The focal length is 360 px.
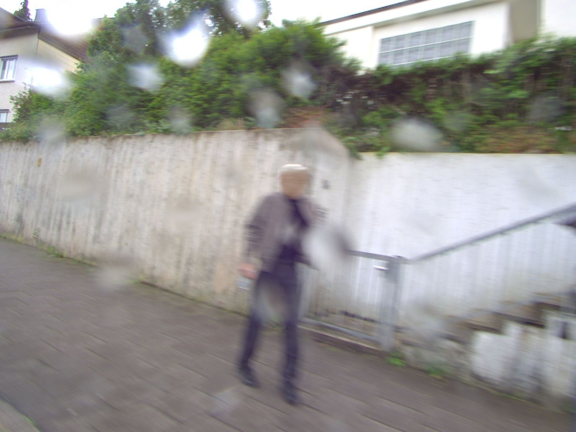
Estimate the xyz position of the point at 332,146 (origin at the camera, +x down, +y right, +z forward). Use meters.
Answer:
(-0.97, 0.65, 5.18)

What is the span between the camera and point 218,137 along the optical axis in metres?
5.90

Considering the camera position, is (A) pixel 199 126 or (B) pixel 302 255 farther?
(A) pixel 199 126

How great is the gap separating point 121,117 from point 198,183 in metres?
3.39

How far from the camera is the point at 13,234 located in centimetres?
968

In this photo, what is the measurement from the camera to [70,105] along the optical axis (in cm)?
1005

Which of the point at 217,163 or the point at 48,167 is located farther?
the point at 48,167

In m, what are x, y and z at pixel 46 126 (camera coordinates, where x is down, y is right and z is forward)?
(-2.07, -5.82, 8.78)

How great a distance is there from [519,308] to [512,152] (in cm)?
210

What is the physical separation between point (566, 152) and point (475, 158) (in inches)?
42.2

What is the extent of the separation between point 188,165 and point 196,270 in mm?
1741

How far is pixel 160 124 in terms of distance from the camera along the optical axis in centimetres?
743

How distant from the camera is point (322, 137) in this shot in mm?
4947

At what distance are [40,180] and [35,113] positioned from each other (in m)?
2.90

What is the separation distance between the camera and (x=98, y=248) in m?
7.38

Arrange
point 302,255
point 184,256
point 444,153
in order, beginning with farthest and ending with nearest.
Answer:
point 184,256
point 444,153
point 302,255

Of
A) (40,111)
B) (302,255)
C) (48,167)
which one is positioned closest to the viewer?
(302,255)

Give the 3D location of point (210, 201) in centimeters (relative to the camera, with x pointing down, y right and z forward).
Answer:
(-22, -126, 582)

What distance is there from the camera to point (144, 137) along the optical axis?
6.97 metres

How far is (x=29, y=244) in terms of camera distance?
9048 millimetres

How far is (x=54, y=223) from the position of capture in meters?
8.55

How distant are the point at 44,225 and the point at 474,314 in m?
9.38

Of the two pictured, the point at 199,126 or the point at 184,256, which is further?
the point at 199,126
